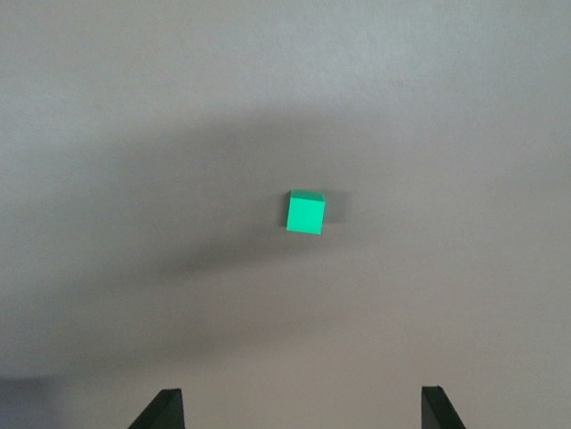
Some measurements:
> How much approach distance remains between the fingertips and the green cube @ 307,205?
26.7cm.
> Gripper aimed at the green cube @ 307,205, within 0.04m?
no
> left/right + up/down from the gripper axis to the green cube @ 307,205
Left 0.9cm, then up 7.2cm.
